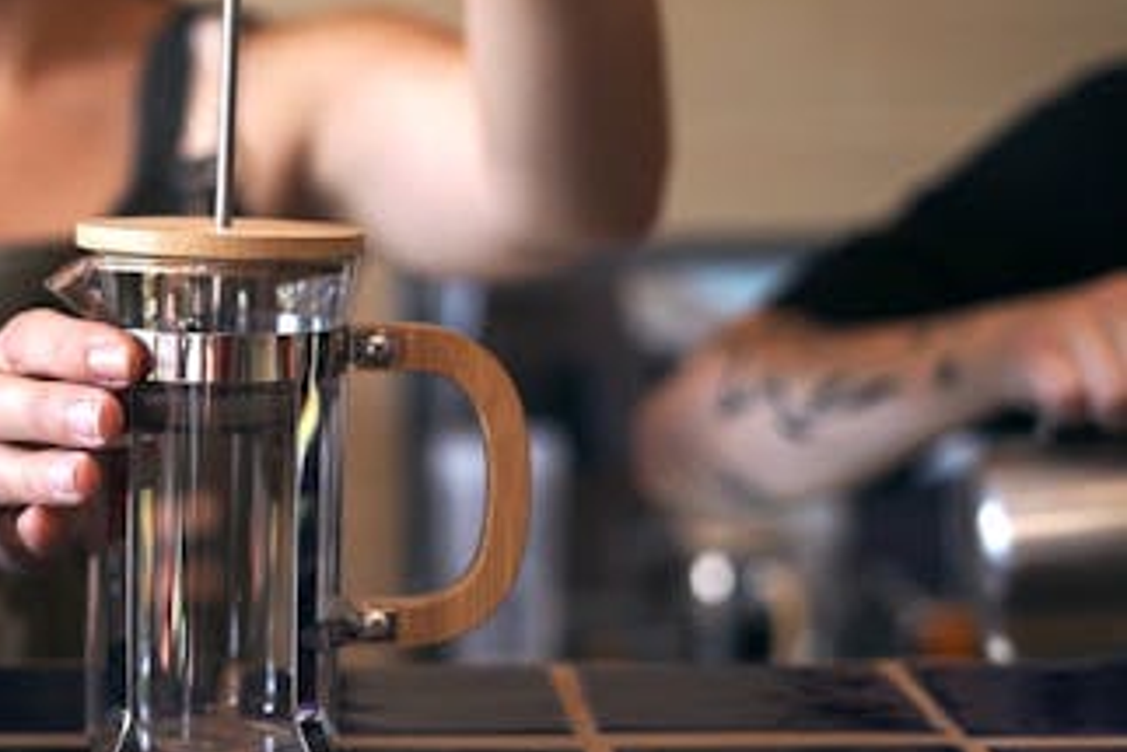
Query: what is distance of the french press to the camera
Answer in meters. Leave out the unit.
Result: 0.992
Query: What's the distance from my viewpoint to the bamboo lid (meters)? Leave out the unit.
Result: 0.936
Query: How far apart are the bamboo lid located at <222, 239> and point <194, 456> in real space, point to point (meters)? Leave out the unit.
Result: 0.082
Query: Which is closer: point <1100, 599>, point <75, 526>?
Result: point <75, 526>
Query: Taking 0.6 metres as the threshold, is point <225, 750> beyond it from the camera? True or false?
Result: True
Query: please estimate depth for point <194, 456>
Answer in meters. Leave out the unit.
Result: 0.985
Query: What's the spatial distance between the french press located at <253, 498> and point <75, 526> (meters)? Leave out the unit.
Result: 0.061
